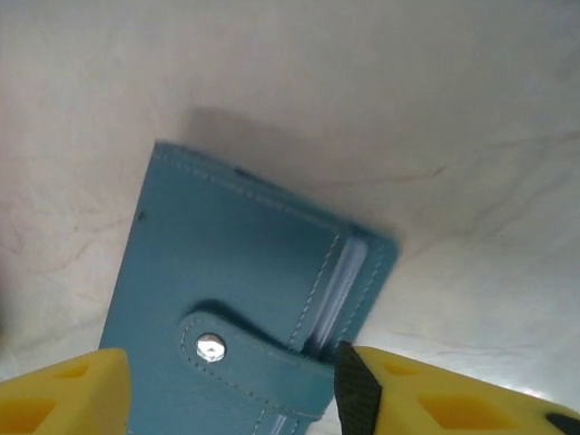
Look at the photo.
(1) Check whether the card holder @ (233, 272) sits less than 0.7 inches away from the jaw tips. Yes or no?
Solution: no
